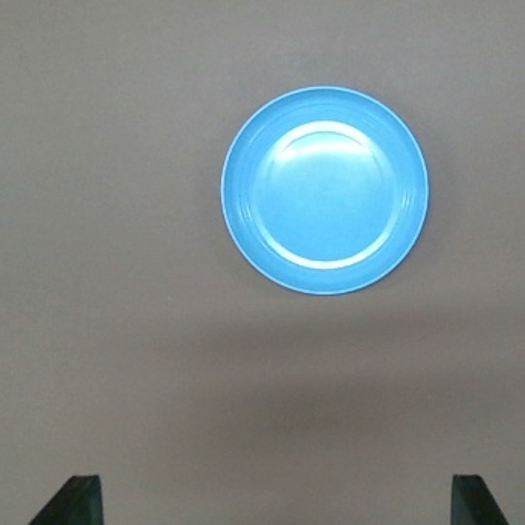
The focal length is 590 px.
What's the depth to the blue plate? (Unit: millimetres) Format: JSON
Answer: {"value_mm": 583}
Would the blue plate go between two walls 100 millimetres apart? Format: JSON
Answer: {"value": false}
